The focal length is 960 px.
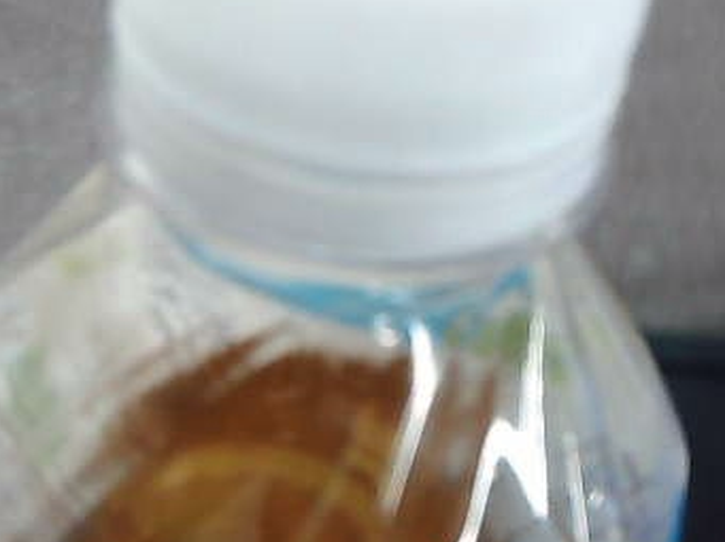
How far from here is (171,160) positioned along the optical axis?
35.3 cm

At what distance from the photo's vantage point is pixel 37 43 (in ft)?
1.22

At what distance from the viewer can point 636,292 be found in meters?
0.32

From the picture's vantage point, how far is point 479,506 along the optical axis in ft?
0.33

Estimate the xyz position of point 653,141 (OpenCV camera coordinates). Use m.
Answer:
(0.102, -0.046, 0.351)

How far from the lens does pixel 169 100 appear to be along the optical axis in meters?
0.36

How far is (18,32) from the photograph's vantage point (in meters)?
0.37

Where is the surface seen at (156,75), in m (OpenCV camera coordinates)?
(-0.080, -0.077, 0.369)

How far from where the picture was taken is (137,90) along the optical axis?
14.32 inches

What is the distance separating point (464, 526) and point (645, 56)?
31.1 cm

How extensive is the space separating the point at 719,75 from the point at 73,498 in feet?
1.07

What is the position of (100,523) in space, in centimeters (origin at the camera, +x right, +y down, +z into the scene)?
(-2.9, 2.8, 10.5)

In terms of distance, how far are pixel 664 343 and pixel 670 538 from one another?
60 mm

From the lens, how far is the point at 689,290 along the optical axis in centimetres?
31.6

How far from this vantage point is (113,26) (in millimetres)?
379

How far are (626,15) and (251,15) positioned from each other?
15.0 centimetres

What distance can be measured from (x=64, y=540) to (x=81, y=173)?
0.854ft
